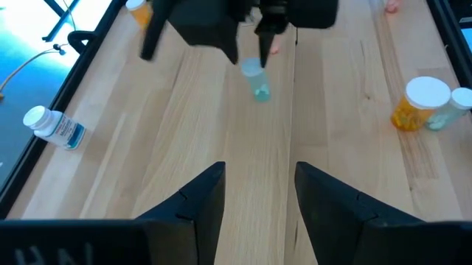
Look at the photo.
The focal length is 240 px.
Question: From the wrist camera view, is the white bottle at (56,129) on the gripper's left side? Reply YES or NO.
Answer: YES

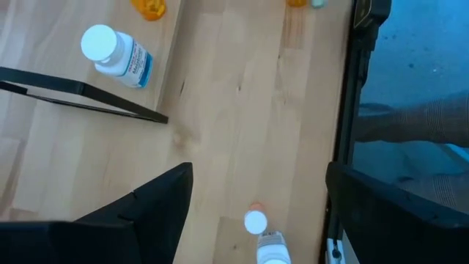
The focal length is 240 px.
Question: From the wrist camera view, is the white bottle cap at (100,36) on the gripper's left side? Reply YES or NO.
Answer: YES

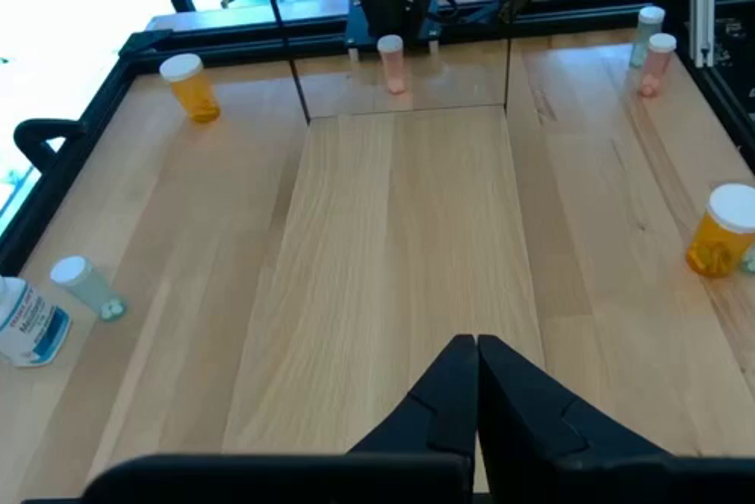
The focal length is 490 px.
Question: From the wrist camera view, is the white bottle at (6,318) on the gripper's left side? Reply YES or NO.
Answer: YES

